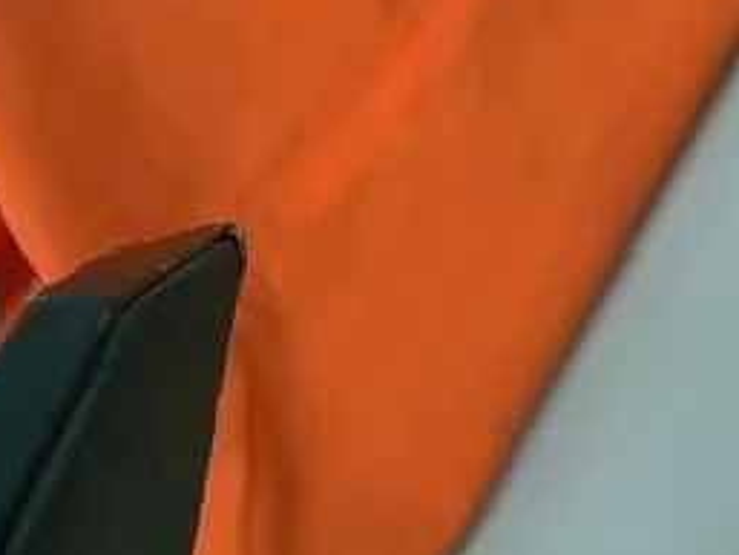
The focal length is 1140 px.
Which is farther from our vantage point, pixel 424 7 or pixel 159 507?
pixel 424 7

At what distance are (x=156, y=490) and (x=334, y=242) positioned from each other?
103 mm

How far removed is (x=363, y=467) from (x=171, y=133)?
0.067 metres

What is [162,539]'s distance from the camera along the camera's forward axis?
8.3 centimetres

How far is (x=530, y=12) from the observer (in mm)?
185

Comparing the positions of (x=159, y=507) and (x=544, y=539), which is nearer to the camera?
(x=159, y=507)

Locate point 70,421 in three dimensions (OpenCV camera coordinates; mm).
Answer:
(-17, 8, 69)

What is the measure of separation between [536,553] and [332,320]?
0.154 feet

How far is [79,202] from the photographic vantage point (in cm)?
19.0

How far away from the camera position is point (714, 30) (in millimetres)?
175

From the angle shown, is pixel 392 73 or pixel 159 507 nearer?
pixel 159 507

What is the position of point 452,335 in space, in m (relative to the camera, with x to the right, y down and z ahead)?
(0.013, 0.008, 0.172)

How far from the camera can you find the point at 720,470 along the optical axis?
0.508 ft

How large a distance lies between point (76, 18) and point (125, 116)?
0.019 m

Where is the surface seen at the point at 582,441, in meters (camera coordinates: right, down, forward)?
(0.031, 0.024, 0.166)

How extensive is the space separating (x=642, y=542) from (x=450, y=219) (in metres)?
0.057

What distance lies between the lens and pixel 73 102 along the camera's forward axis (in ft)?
0.635

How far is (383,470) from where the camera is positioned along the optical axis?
0.555ft

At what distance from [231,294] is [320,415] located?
71 mm

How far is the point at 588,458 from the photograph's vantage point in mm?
165

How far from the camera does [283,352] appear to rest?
0.179 m
